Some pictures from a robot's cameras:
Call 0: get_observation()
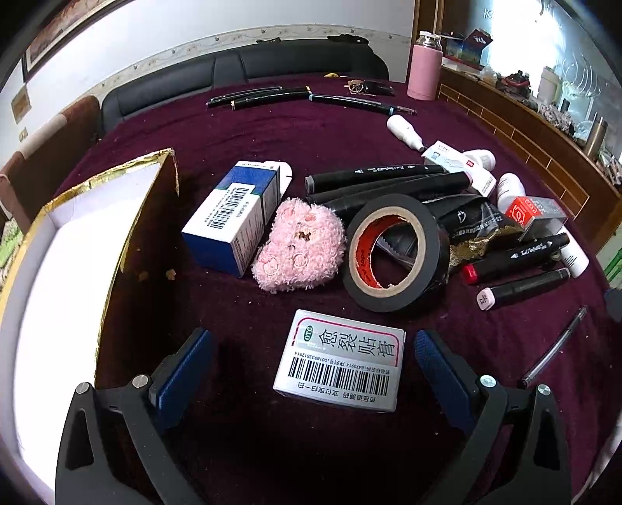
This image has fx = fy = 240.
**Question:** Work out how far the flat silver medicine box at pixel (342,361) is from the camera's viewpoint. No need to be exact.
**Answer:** 0.08 m

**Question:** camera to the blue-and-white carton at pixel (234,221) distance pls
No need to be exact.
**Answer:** 0.12 m

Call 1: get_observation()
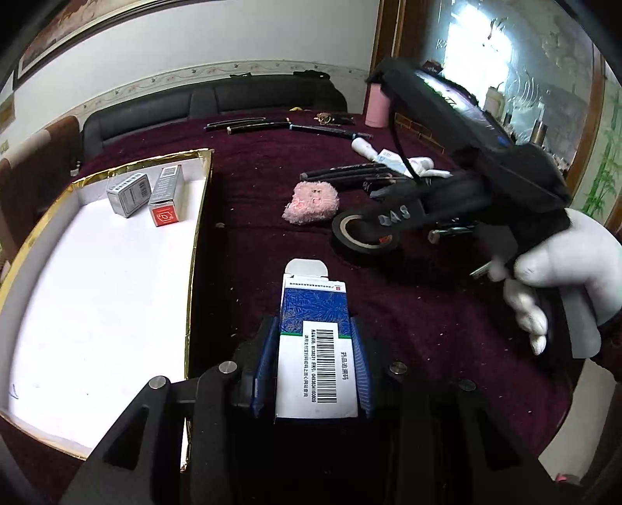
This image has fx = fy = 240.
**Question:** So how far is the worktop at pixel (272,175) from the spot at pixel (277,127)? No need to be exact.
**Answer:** 0.26 m

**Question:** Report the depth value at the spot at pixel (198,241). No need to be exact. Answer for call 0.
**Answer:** 0.12 m

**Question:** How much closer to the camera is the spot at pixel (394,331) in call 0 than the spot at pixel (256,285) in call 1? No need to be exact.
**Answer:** 0.08 m

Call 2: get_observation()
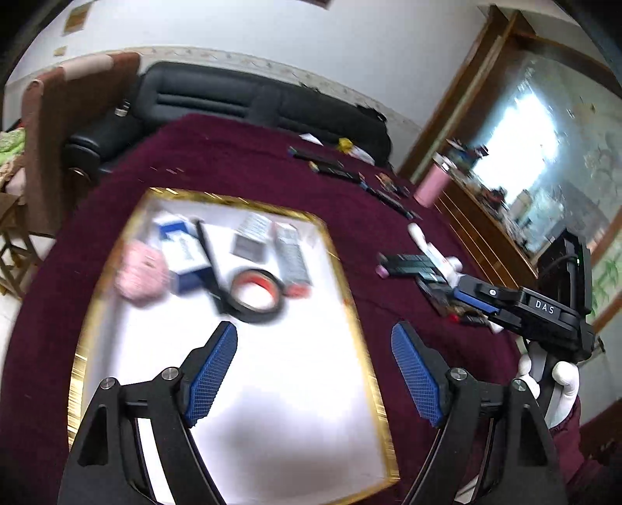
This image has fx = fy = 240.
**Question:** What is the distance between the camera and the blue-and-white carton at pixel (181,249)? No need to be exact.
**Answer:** 0.20 m

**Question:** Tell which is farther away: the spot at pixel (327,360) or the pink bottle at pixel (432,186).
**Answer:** the pink bottle at pixel (432,186)

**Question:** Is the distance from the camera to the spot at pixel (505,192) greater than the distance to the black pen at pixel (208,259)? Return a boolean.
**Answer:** true

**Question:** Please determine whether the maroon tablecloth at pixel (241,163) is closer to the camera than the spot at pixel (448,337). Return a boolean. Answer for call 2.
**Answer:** false

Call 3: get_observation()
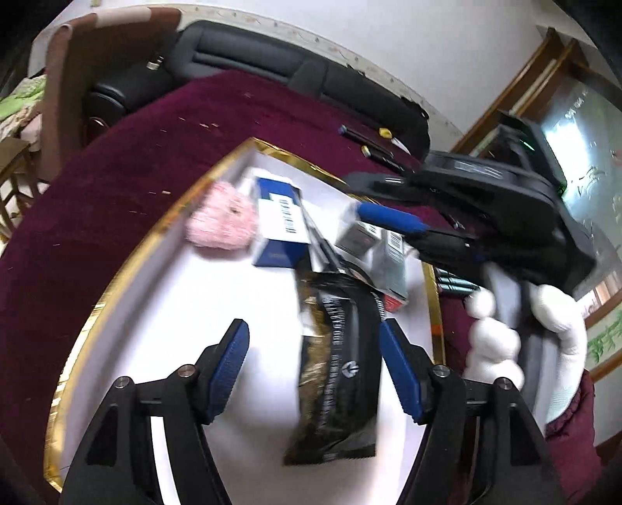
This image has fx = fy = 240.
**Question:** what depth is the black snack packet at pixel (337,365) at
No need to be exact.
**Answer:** 0.14 m

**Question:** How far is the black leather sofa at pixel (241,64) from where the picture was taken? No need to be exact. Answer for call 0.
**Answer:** 0.93 m

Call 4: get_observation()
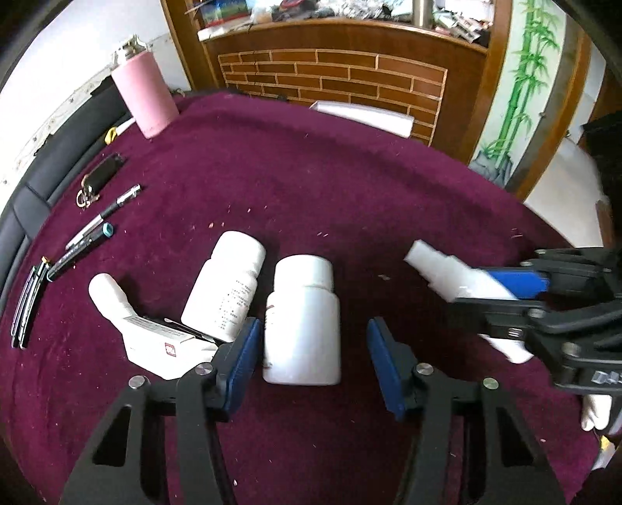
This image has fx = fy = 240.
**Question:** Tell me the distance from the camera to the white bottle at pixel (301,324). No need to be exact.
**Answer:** 0.10 m

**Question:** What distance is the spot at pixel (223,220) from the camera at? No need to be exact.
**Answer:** 0.17 m

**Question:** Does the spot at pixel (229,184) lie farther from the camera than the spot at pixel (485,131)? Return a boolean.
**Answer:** false

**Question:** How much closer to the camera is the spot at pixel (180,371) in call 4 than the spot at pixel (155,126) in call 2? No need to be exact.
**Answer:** 0.90 m

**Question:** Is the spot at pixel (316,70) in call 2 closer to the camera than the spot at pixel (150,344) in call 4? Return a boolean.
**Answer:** false

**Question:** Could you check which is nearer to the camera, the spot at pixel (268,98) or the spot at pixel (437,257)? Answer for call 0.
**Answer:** the spot at pixel (437,257)

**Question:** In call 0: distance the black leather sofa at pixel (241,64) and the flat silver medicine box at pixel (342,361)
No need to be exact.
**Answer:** 1.46 m

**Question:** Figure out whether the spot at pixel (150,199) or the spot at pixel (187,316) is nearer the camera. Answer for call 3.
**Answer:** the spot at pixel (187,316)

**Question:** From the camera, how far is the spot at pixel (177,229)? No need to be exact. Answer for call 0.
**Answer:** 0.17 m

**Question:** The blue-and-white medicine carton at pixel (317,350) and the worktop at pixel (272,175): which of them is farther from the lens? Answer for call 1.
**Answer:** the worktop

